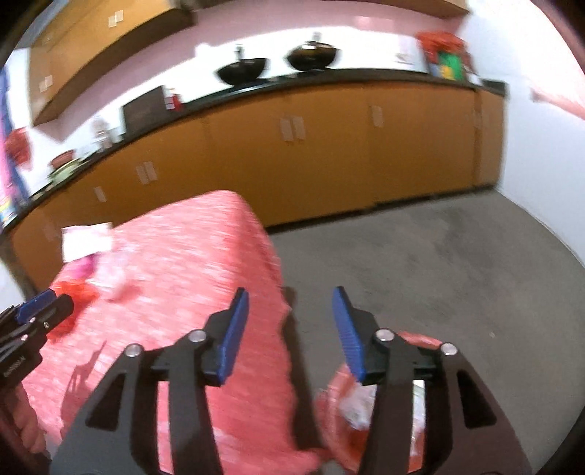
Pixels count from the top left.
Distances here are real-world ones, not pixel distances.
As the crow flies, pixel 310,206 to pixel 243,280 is 89.4 cm.
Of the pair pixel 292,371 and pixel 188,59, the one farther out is pixel 188,59.
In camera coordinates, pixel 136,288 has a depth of 26.6 cm.
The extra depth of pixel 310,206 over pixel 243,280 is 84.6 cm.
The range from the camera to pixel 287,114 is 90.0 cm.
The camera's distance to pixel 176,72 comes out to 110.5 cm.
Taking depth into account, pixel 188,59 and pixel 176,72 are 12.8 cm apart.
